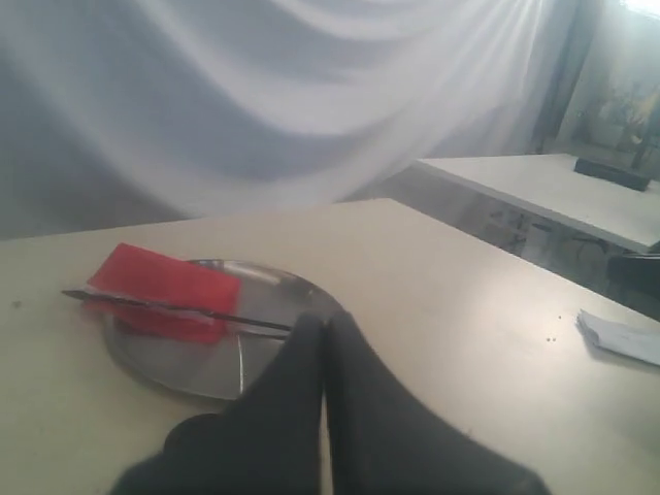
Q: Where along the depth axis is the point at (x=374, y=92), counting from the camera in millimetres?
A: 1741
Q: What's the range from the camera to the point at (x=576, y=421) in millimetres?
A: 522
Q: How far off is the point at (x=621, y=86) from whoever took this picture in millimetres?
A: 2860
Q: is the point at (x=567, y=69) further away than 1000 millimetres from cam
(Y/N)
A: Y
Q: What's the camera's distance to the point at (x=52, y=454) in millimetres?
A: 368
Q: which is deeper the point at (x=136, y=50) or the point at (x=507, y=307)
A: point at (x=136, y=50)
Q: how far the point at (x=621, y=86) from the point at (x=136, y=50)
(in millimetres)
A: 2736
Q: Kindly provide the distance between the point at (x=576, y=421) and the point at (x=52, y=454). (in millimetres)
A: 478
